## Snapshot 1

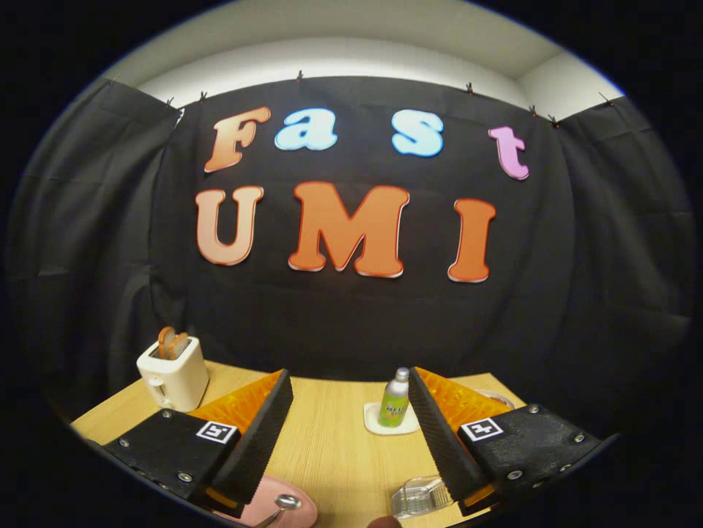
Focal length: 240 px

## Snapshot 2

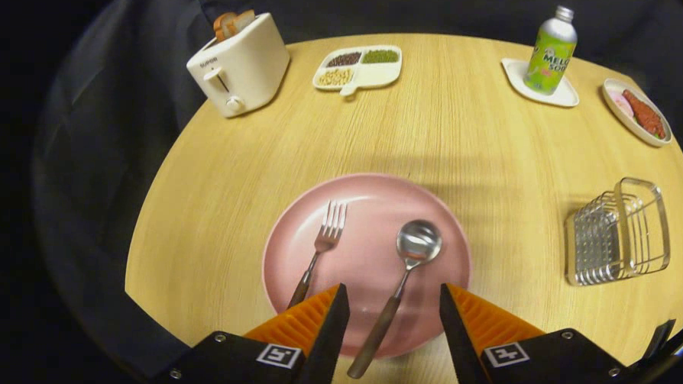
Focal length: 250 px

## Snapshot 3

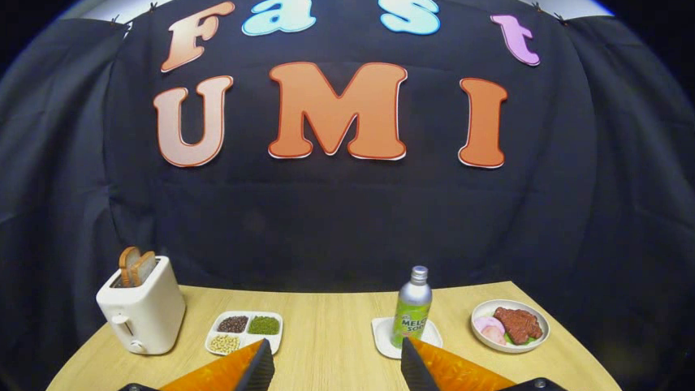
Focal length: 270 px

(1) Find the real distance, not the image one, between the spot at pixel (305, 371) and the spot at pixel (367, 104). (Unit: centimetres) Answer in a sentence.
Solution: The distance of the spot at pixel (305, 371) from the spot at pixel (367, 104) is about 71.6 centimetres.
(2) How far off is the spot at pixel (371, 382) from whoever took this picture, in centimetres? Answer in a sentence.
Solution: The spot at pixel (371, 382) has a depth from the camera of 35.3 centimetres.
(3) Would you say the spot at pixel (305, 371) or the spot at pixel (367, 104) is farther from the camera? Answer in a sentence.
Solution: Measured from the camera, the farther of the spot at pixel (305, 371) and the spot at pixel (367, 104) is the spot at pixel (367, 104).
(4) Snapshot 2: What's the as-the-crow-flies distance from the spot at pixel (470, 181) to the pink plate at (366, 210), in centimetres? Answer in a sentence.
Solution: As the crow flies, the spot at pixel (470, 181) to the pink plate at (366, 210) is 13.2 centimetres.
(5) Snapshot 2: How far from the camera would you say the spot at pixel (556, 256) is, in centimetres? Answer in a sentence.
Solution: The camera sees the spot at pixel (556, 256) at a depth of 19.1 centimetres.
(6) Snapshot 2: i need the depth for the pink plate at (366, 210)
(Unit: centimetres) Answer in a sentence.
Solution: The pink plate at (366, 210) lies at roughly 28.0 centimetres from the camera.
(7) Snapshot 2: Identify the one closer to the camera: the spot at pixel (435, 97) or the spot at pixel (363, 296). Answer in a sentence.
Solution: Of the spot at pixel (435, 97) and the spot at pixel (363, 296), the camera is closer to the spot at pixel (363, 296).
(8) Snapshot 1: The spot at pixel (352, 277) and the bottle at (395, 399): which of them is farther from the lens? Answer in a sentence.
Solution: Of the spot at pixel (352, 277) and the bottle at (395, 399), the more distant from the viewpoint is the spot at pixel (352, 277).
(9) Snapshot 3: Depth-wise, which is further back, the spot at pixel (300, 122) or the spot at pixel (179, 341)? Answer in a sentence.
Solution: Out of the spot at pixel (300, 122) and the spot at pixel (179, 341), the one further from the camera is the spot at pixel (300, 122).
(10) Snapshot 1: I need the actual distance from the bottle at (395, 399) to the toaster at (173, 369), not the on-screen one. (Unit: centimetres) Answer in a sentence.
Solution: The estimated distance from the toaster at (173, 369) to the bottle at (395, 399) is 50.3 centimetres.
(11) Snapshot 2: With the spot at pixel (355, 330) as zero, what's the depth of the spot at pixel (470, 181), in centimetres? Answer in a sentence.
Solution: Relative to the camera, the spot at pixel (470, 181) is deeper than the spot at pixel (355, 330) by 5.3 centimetres.
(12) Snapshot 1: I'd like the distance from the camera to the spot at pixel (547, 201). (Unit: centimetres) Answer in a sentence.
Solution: The spot at pixel (547, 201) sits 68.1 centimetres from the camera.
